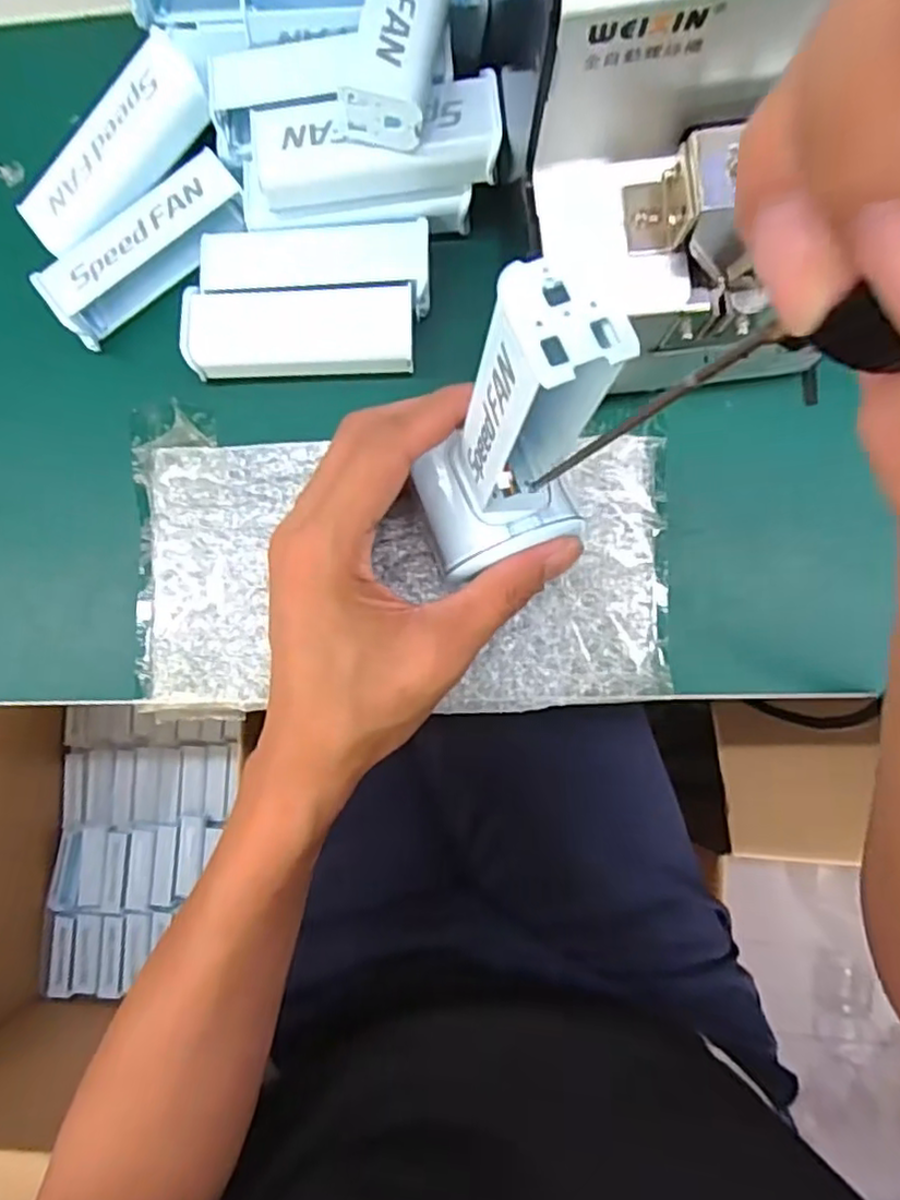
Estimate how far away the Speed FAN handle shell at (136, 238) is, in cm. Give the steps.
Edges: (56, 318), (237, 182)
Physical span ≈ 10.6 cm
Span in the image = sqrt((237 - 56)^2 + (318 - 182)^2) = 226 px
Focal length ≈ 700 px
Depth = focal length * physical span / span in the image = 700 * 10.6 / 226 = 32.8 cm
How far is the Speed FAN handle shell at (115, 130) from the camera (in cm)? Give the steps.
Edges: (191, 59), (45, 248)
Physical span ≈ 10.7 cm
Span in the image = sqrt((191 - 45)^2 + (248 - 59)^2) = 239 px
Depth = focal length * physical span / span in the image = 700 * 10.7 / 239 = 31.3 cm
